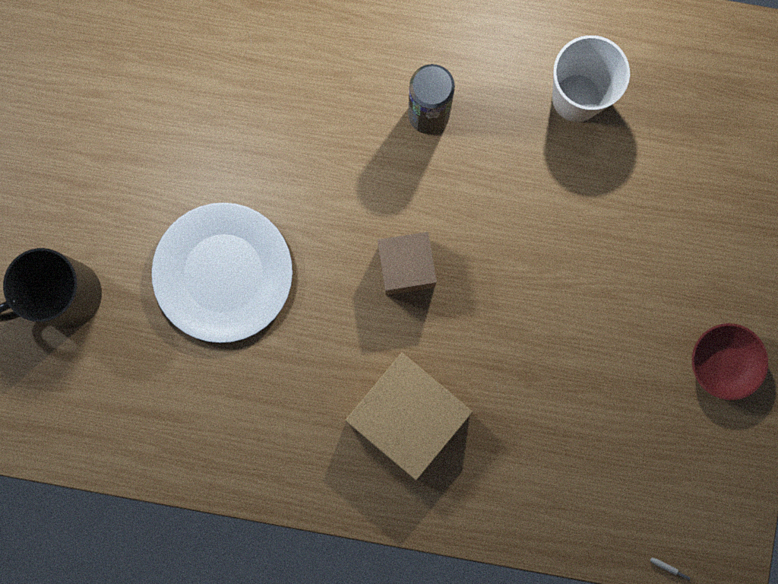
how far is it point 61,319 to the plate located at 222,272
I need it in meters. about 0.21 m
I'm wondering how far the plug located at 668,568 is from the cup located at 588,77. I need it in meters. about 0.62 m
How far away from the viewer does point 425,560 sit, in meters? about 2.18 m
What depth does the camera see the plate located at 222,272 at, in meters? about 1.44 m
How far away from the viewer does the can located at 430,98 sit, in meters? about 1.33 m
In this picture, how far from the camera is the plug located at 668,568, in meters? about 1.40 m
